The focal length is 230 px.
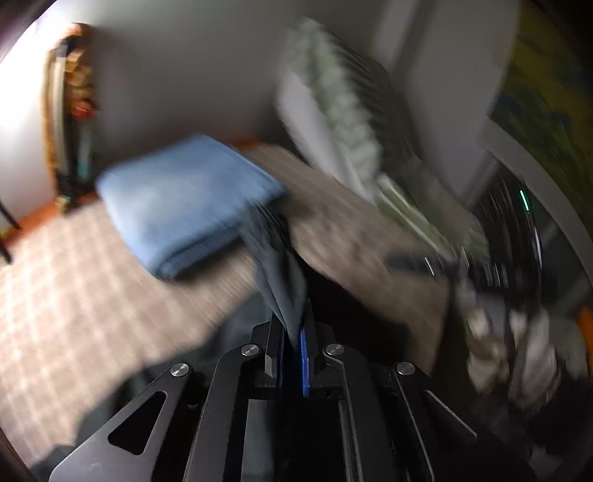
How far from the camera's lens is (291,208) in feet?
1.095

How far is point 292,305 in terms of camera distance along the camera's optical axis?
0.345 feet

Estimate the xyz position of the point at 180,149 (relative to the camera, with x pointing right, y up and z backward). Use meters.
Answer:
(-0.160, 0.141, -0.278)

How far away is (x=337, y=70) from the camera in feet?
1.132

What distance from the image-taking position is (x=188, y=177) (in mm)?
249

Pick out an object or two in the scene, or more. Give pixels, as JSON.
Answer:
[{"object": "pants", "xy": [282, 274]}]

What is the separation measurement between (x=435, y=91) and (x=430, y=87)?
0.031 metres

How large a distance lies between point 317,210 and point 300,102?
241 millimetres

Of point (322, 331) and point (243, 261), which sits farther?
point (243, 261)

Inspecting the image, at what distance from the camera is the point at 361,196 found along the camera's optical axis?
417mm

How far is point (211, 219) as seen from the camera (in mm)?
218

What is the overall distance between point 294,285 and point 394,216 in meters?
0.348

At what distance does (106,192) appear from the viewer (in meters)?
0.212

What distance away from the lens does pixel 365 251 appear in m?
0.312

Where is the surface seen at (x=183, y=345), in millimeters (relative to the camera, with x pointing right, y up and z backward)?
(-96, -86, -171)

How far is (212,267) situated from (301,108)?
0.359m

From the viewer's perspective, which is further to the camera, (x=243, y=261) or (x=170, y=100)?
(x=170, y=100)

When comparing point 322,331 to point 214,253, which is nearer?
point 322,331
